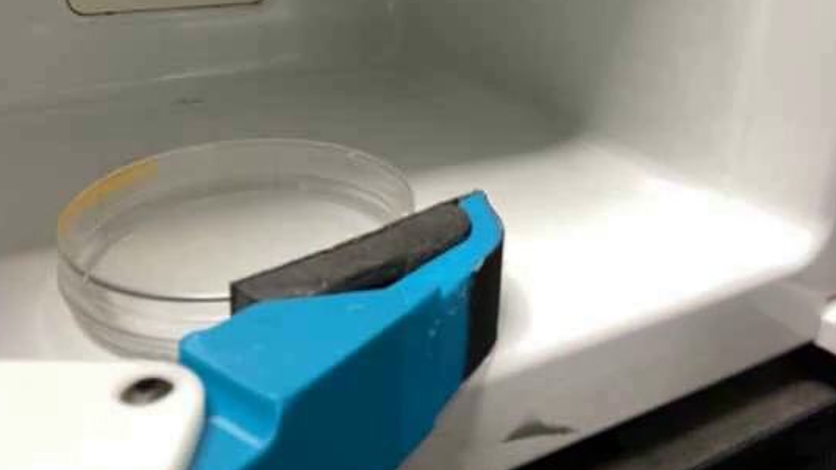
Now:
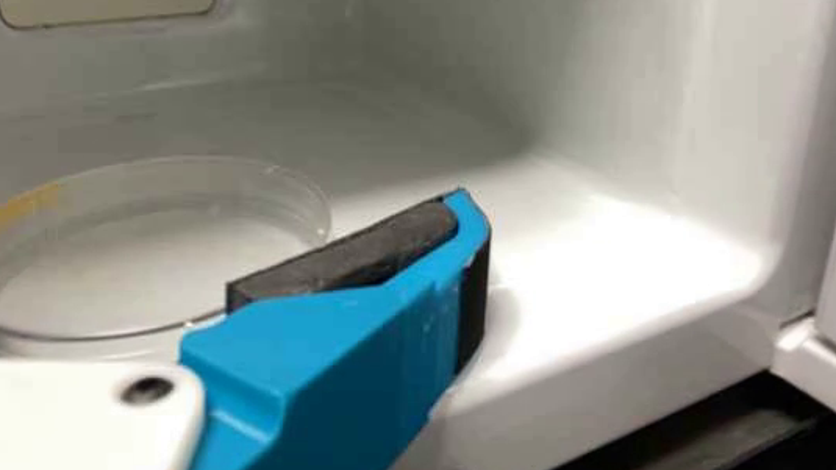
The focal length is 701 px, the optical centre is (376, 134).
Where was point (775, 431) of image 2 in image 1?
[816, 401]
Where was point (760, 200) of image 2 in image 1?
[811, 181]
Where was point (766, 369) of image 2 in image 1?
[811, 341]
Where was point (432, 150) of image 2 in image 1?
[483, 135]
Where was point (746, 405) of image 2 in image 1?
[791, 375]
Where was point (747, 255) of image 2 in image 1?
[798, 232]
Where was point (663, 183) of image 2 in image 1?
[715, 166]
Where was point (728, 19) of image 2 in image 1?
[786, 9]
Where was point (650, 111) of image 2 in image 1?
[704, 97]
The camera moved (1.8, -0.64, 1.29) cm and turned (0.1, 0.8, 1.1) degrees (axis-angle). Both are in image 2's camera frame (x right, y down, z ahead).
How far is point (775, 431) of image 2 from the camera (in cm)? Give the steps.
In image 1: (816, 401)
Lens distortion: small
With the camera's turn undone = (816, 401) rotated by (-0.1, -0.8, -1.1) degrees = (808, 392)
Disparity in y = 392 - 431 = -39 px
Pixels from centre = 392 - 134 = 258 px
Depth = (focal length * move down - pixels from centre * move ahead) / disparity = (701 * (-0.64) - 258 * 1.29) / (-39) = (-448.64 - 332.82) / (-39) = -781.46 / (-39) = 20.0 cm
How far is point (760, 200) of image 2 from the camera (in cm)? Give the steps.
In image 1: (811, 181)
Lens distortion: small
With the camera's turn undone = (811, 181) rotated by (-0.1, -0.8, -1.1) degrees = (798, 174)
Disparity in x = 798 - 760 = 38 px
Pixels from centre = 798 - 376 = 422 px
Depth = (focal length * move right - pixels from centre * move ahead) / disparity = (701 * 1.8 - 422 * 1.29) / 38 = (1261.8 - 544.38) / 38 = 717.42 / 38 = 18.9 cm
